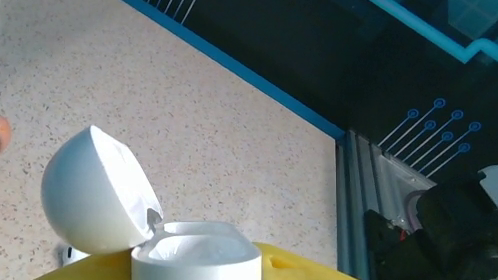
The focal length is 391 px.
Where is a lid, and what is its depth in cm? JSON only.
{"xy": [92, 194], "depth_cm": 6.0}
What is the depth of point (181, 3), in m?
0.700
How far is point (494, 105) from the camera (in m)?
0.626
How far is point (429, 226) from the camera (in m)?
0.397
